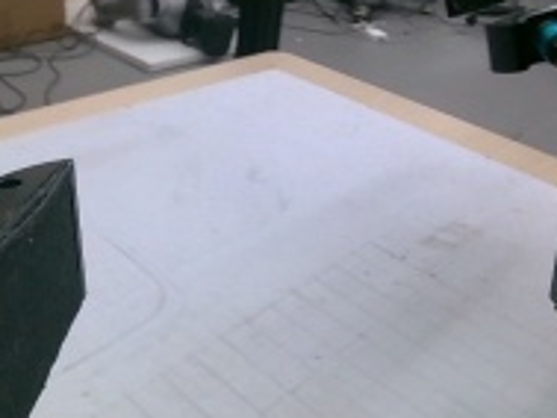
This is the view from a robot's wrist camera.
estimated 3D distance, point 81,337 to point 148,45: 2372 mm
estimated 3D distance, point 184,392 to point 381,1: 3650 mm
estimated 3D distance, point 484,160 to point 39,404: 415 mm
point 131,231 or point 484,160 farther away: Point 484,160
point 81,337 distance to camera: 324 mm
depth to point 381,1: 3657 mm
